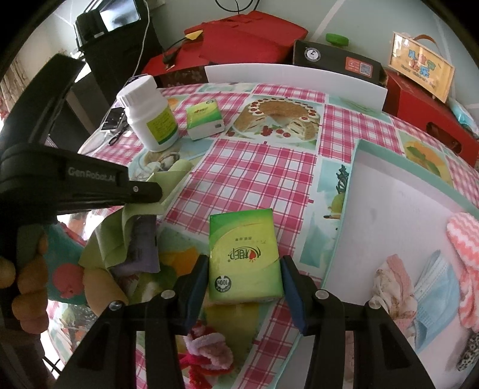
quick one: does the purple cloth located at (145, 245) move right or left to get to the floral cloth located at (392, 281)?
Answer:
right
Which direction, right or left, would a robot push the teal-rimmed box located at (356, 179) to get it to the green tissue pack?
Answer:
left
To head to the green tissue pack, should the white board located at (293, 78) move down or up in the image?
Answer:
down
If the robot picked up the purple cloth located at (145, 245), would it need to carry it left or right to reach the white board located at (293, 78)?
Answer:
right
which way would the green cloth located at (111, 242) have to go, left or right, to be in the middle of the frame horizontally?
Answer:
right
In screen terms, is the green tissue pack up or down from the teal-rimmed box located at (356, 179)?
Answer:
down
The white board located at (293, 78) is fixed. To meet it, should the green cloth located at (111, 242) go farther from the camera or closer to the camera? Reply with one of those two words.
Answer:
farther
The green tissue pack doesn't move, so does the white board located at (293, 78) have to travel farther from the camera or closer to the camera to get to it?
Answer:
closer
